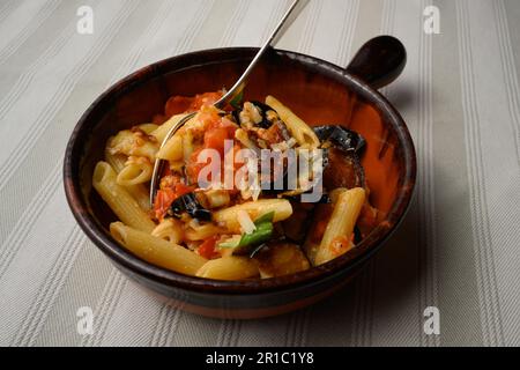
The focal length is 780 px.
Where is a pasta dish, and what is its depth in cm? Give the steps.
Pixel: (236, 189)
Opposite edges: (93, 182), (368, 198)
Apparent span = √((368 - 93)² + (198 - 182)²) = 275 px
Actual span ≈ 13.5 cm
Distance = focal length × actual span / apparent span = 780 × 13.5 / 275 = 38.3 cm
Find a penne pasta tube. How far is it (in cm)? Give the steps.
Pixel: (157, 250)
Opposite edges: (110, 229), (200, 267)
Apparent span = √((200 - 110)² + (267 - 229)²) = 98 px
Actual span ≈ 4.5 cm
Distance = focal length × actual span / apparent span = 780 × 4.5 / 98 = 35.8 cm
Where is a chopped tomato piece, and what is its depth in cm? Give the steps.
Pixel: (190, 103)
Opposite edges: (164, 109), (221, 96)
Apparent span = √((221 - 164)² + (109 - 96)²) = 58 px
Actual span ≈ 3.2 cm
Distance = focal length × actual span / apparent span = 780 × 3.2 / 58 = 43.0 cm
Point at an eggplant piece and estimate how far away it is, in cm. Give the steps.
Pixel: (342, 156)
Opposite edges: (334, 125), (349, 187)
Apparent span = √((349 - 334)² + (187 - 125)²) = 64 px
Actual span ≈ 3.3 cm
Distance = focal length × actual span / apparent span = 780 × 3.3 / 64 = 40.2 cm
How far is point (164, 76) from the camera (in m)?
0.41
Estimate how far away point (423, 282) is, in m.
0.39
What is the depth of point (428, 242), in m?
0.41
